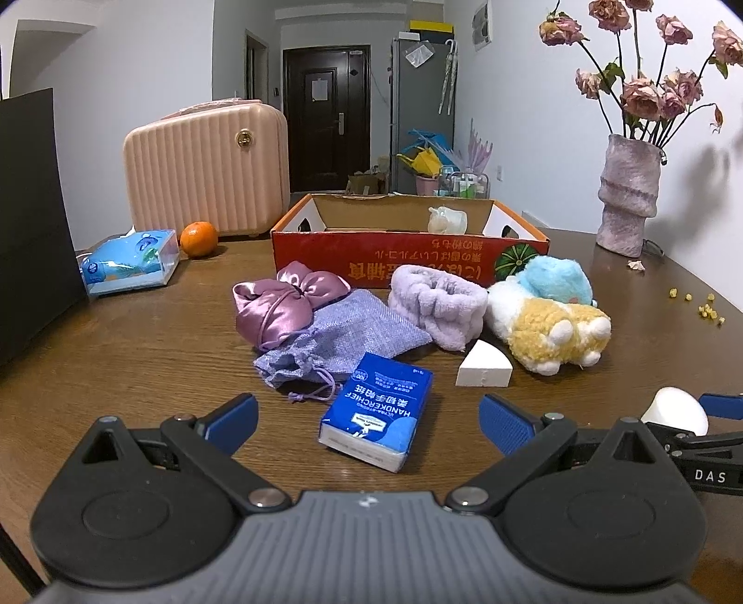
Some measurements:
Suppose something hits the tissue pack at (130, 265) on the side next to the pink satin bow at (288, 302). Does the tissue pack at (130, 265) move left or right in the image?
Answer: Left.
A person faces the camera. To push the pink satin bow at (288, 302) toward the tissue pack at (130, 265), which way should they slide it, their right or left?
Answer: Right.
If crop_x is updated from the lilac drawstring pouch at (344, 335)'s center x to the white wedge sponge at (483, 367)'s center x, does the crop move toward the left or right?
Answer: Right.
